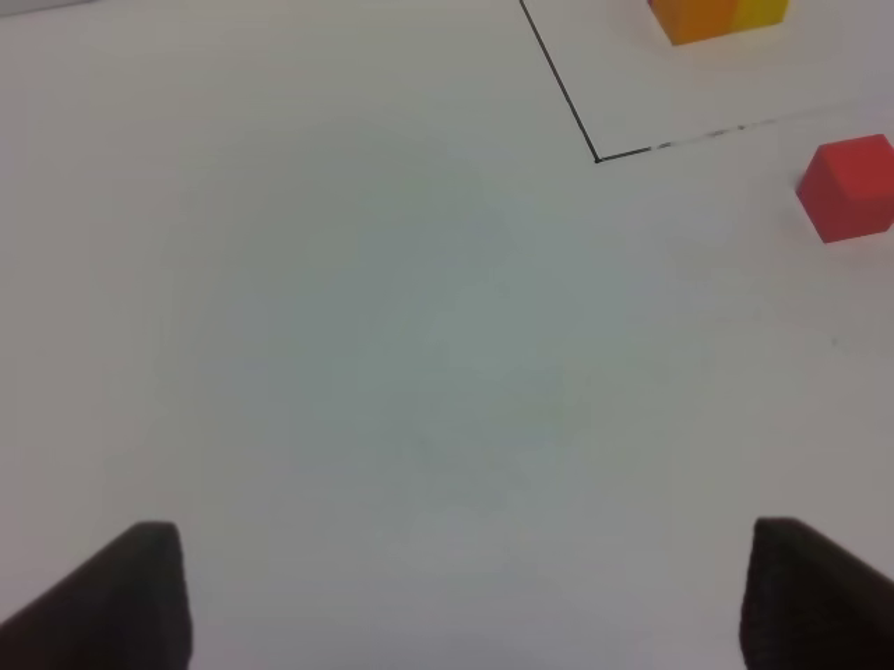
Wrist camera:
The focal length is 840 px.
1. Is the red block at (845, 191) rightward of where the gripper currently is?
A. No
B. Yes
B. Yes
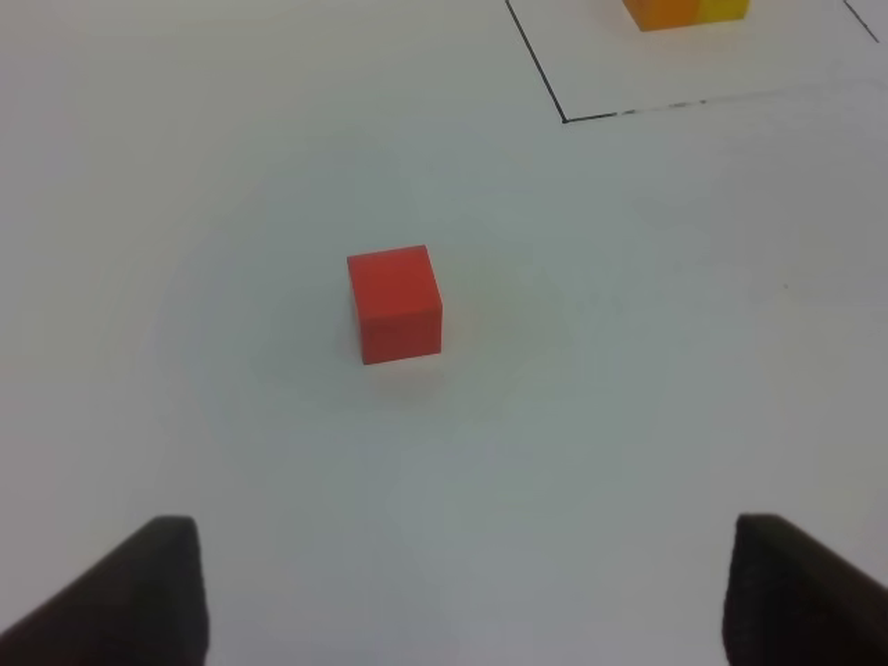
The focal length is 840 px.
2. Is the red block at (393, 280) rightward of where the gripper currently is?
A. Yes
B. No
B. No
